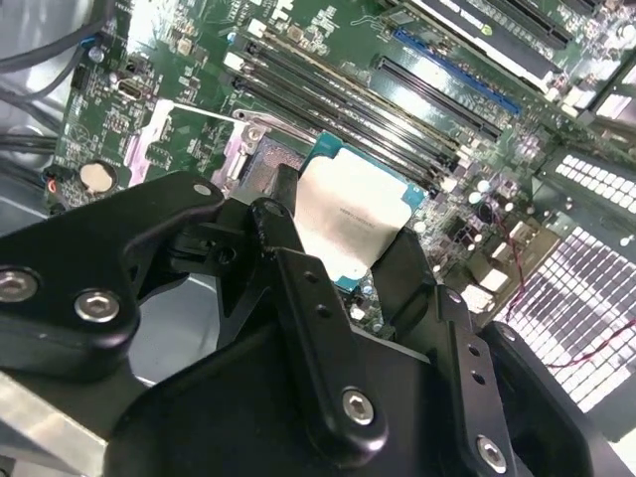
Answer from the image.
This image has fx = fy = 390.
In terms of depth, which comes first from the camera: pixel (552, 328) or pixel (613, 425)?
Of the two, pixel (552, 328) and pixel (613, 425), the one nearest the camera is pixel (613, 425).
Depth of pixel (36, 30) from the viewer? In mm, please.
Pixel (36, 30) lies at roughly 233 mm from the camera.
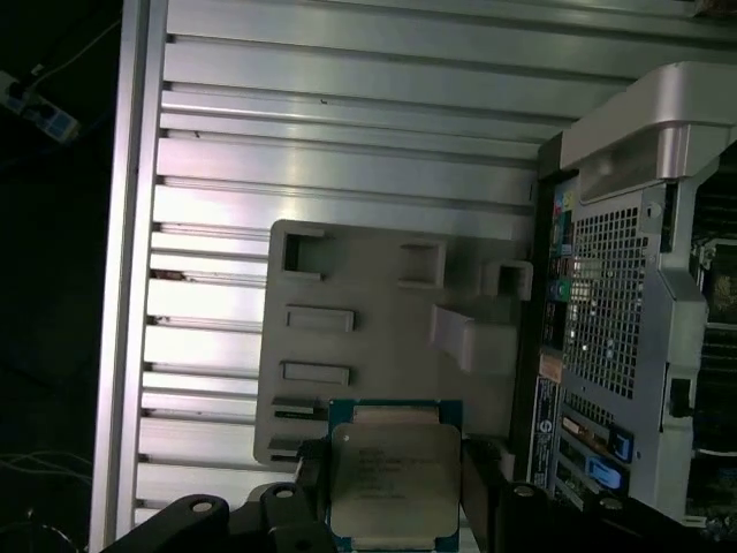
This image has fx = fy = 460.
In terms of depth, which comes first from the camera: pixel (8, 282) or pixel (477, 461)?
Of the two, pixel (8, 282) and pixel (477, 461), the one nearest the camera is pixel (477, 461).
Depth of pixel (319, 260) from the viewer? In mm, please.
Pixel (319, 260) lies at roughly 378 mm from the camera.
